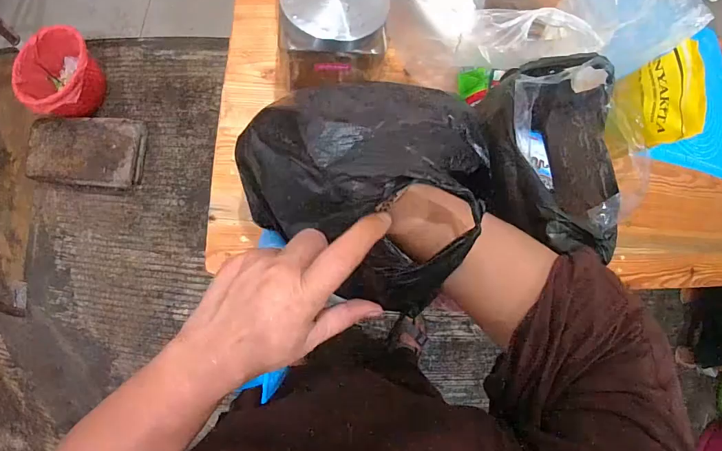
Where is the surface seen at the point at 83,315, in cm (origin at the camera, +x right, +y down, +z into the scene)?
(-79.8, 27.1, 102.3)

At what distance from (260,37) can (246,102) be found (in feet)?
0.324

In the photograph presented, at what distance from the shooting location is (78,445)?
0.234 metres

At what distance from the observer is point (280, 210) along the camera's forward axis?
0.335 meters

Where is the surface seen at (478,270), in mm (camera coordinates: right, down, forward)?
(81, 30, 282)

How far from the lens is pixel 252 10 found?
1.644ft

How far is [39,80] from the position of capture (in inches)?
35.83

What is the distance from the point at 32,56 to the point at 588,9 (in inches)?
51.51

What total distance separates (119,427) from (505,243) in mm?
303

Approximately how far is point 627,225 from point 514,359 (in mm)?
449

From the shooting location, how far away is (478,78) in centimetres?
49.8

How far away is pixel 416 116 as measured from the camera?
0.325m

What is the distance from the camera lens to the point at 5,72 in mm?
1032

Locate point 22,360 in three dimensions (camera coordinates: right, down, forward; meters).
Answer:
(-1.031, 0.439, 0.956)

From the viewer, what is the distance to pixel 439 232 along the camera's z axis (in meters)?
0.287

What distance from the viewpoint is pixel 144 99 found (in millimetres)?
1124
